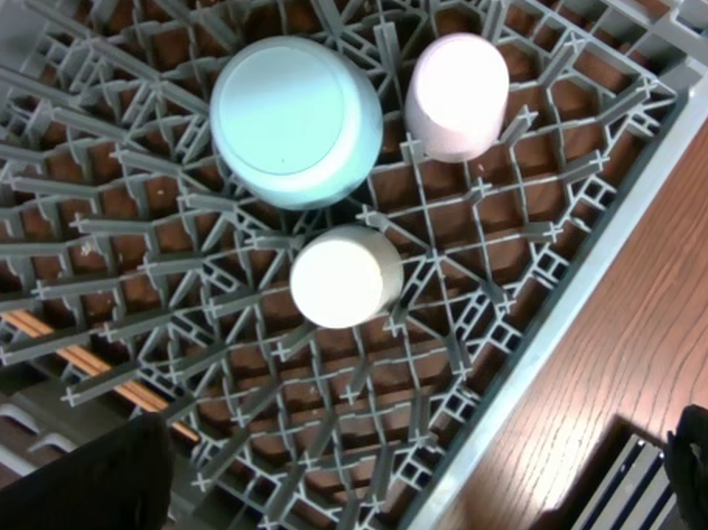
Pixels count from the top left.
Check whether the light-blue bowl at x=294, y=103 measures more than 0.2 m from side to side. No
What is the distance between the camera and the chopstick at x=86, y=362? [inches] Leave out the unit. 16.3
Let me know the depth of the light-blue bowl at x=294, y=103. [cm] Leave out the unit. 31.8
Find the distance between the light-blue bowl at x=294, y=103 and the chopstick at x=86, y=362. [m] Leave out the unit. 0.283
